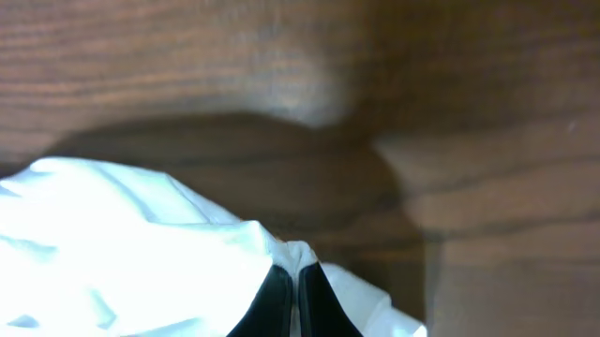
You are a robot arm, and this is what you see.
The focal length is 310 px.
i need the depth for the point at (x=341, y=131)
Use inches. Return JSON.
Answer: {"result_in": 4.6}
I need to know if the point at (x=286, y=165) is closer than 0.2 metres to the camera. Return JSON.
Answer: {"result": true}
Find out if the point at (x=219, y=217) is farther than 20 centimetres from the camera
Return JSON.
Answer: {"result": false}
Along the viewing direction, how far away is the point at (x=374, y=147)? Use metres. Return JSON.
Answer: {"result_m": 0.117}
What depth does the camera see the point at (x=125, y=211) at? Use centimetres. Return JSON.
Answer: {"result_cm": 14.8}
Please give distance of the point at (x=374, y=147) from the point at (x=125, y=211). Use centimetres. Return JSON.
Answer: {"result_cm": 12.2}
